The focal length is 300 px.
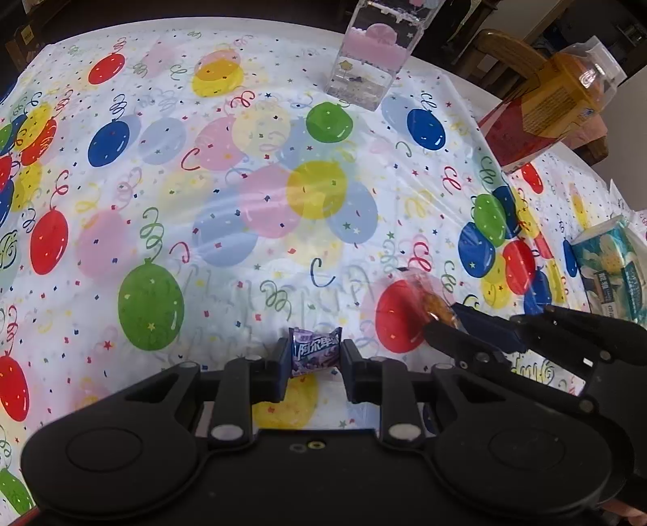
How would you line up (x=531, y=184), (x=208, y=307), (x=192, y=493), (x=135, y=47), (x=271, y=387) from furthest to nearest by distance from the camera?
(x=531, y=184), (x=135, y=47), (x=208, y=307), (x=271, y=387), (x=192, y=493)

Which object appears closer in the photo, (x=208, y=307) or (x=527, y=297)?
(x=208, y=307)

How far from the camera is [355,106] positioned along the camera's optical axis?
0.23 metres

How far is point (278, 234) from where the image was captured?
193mm

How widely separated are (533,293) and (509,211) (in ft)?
0.27

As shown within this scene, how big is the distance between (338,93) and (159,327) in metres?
0.23

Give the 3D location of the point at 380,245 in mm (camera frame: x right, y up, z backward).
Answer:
(44, 21, -209)

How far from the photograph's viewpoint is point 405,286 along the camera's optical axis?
0.21 m

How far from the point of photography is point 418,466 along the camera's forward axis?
0.05 m

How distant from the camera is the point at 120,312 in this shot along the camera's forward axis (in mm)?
158

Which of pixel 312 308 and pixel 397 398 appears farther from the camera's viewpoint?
pixel 312 308

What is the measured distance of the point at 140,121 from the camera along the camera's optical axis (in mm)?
187

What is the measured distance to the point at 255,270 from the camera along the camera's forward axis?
185 mm

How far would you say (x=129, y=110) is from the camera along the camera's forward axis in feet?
0.61

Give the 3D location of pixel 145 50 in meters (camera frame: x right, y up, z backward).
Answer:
(-0.174, 0.226, -0.202)

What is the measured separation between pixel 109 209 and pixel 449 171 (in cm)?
27.6

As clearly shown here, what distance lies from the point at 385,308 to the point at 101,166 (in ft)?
0.77

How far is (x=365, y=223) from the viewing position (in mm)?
209

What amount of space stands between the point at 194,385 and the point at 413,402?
0.221 ft

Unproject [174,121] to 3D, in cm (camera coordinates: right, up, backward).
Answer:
(-11.2, 12.0, -19.4)

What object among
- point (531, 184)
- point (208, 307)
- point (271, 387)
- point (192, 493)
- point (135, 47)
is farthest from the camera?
point (531, 184)

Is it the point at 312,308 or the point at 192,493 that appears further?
the point at 312,308

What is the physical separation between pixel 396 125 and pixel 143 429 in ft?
0.90
